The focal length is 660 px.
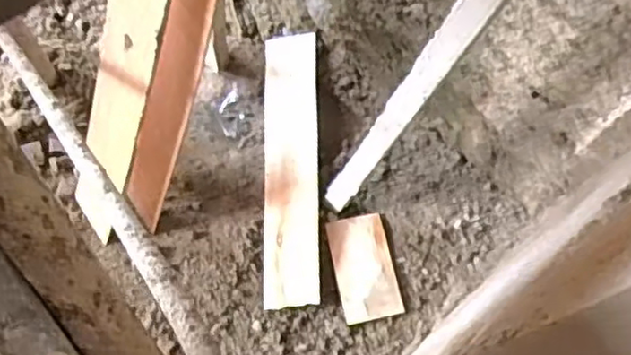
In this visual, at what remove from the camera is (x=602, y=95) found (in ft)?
2.753

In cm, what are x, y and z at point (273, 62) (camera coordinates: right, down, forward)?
(-8.0, -22.2, 127.9)

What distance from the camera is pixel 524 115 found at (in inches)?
38.06

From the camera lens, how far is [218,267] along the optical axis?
1168 mm

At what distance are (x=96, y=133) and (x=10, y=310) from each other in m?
0.905

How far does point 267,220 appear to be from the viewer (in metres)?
1.192

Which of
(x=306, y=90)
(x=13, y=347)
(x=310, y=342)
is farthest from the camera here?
(x=306, y=90)

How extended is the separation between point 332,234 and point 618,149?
1.673ft

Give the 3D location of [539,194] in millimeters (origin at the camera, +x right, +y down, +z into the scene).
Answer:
(371, 28, 1099)

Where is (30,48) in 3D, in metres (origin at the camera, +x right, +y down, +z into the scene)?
(-0.513, -0.232, 1.194)

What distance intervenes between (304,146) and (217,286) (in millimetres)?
295

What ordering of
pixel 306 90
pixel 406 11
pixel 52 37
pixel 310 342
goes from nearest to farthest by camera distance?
pixel 406 11
pixel 310 342
pixel 306 90
pixel 52 37

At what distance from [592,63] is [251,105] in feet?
2.215

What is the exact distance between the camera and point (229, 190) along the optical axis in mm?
1224

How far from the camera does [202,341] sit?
432 millimetres

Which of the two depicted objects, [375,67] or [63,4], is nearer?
[375,67]

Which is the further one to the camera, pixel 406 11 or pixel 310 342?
pixel 310 342

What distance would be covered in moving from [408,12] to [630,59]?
0.342m

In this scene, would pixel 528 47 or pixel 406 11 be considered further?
pixel 406 11

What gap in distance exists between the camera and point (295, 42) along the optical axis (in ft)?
4.177

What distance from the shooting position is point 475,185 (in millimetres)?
1179

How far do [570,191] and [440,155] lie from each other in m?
0.274

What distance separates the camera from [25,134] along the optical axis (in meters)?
1.242
